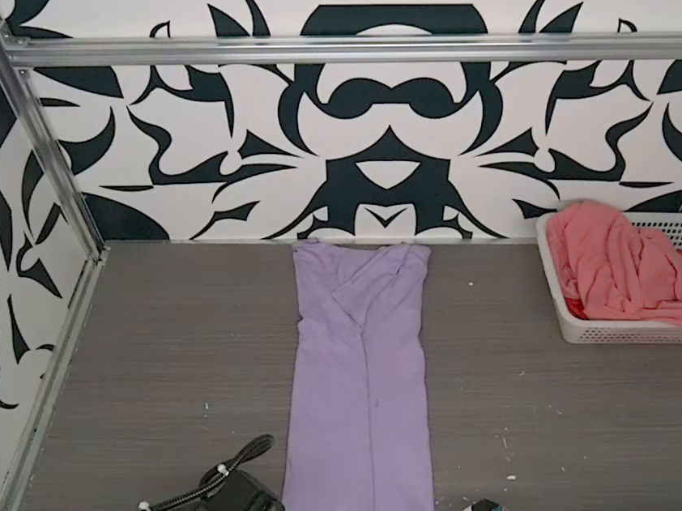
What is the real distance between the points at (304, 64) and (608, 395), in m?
0.74
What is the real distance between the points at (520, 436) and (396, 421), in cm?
19.7
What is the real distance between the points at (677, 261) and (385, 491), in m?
0.66
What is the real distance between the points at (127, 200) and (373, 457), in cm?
70.6
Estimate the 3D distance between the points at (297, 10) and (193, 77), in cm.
21.1
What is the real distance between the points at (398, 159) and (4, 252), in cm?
67.9
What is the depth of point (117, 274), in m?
1.23
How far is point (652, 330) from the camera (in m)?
1.03
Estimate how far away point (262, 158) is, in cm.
113.2
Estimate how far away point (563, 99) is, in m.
1.05
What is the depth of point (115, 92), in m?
1.03
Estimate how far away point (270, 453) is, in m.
0.75
